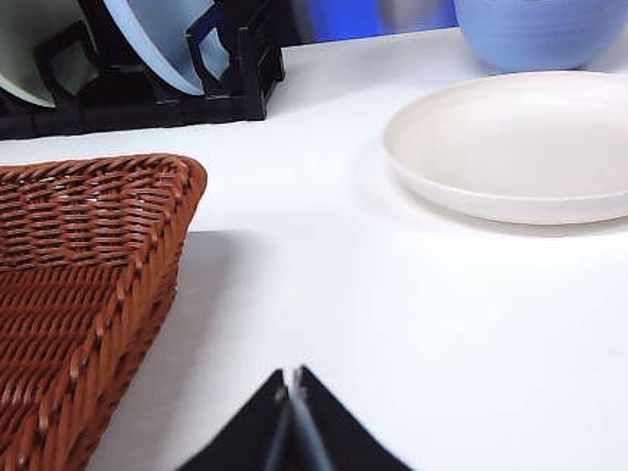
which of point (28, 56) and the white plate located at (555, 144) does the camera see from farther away point (28, 56)
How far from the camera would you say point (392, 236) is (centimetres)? 38.0 centimetres
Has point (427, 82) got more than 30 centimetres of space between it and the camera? yes
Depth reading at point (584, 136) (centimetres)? 44.2 centimetres
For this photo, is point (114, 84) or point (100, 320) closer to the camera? point (100, 320)
